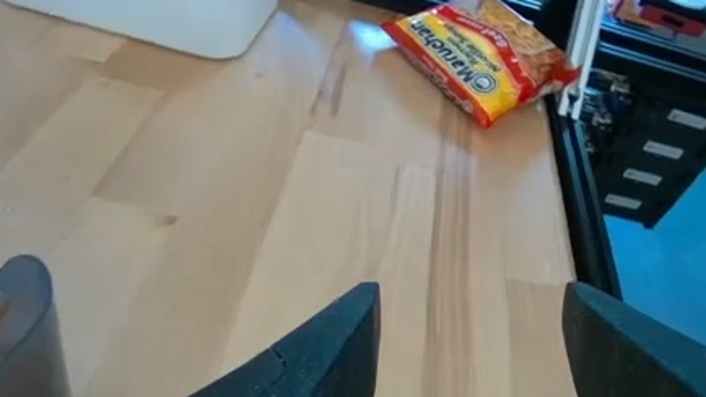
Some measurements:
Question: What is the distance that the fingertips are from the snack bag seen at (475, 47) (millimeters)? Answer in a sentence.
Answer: Distance from the claw tips to the snack bag seen at (475, 47) is estimated at 362 mm.

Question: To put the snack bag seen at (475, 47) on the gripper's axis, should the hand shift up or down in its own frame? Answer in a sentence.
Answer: In the gripper's frame, pointing straight at the snack bag seen at (475, 47) requires the gripper to move up.

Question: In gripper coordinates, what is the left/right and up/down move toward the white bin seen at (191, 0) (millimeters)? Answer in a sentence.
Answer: The in-plane displacement from the gripper axis to the white bin seen at (191, 0) amounts to 165 mm left and 68 mm up.

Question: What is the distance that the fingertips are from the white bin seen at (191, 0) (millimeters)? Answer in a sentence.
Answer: Distance from the claw tips to the white bin seen at (191, 0) is estimated at 332 mm.

